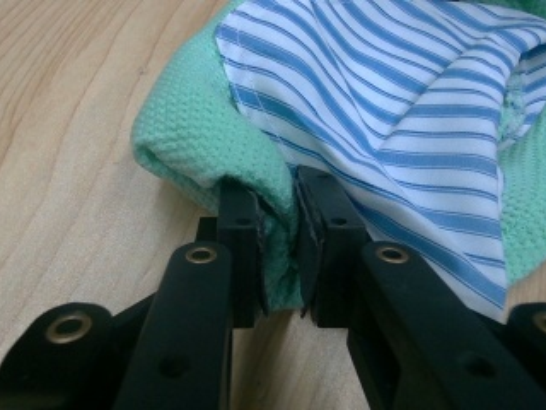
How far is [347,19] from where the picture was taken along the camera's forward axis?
0.137 m

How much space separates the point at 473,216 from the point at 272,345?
6.4 centimetres

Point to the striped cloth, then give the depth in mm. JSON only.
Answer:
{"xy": [408, 110], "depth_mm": 124}

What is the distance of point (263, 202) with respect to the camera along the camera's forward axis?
0.300 feet

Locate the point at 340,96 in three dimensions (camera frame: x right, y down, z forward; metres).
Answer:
(0.020, -0.033, 0.114)

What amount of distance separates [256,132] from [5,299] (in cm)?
8.0

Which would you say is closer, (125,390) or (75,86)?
(125,390)

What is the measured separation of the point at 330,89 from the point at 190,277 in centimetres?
7.3

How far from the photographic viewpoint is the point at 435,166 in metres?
0.110

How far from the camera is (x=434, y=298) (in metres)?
0.063

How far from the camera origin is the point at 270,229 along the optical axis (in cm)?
9.2

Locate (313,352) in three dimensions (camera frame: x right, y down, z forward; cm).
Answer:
(1.0, 3.9, 9.9)

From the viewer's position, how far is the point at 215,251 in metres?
0.073

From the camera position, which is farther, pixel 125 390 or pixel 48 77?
pixel 48 77

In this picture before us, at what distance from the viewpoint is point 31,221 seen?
0.341 ft

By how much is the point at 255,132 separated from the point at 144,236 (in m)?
0.045

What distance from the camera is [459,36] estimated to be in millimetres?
141

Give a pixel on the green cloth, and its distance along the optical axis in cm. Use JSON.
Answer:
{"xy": [280, 248], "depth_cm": 9.3}
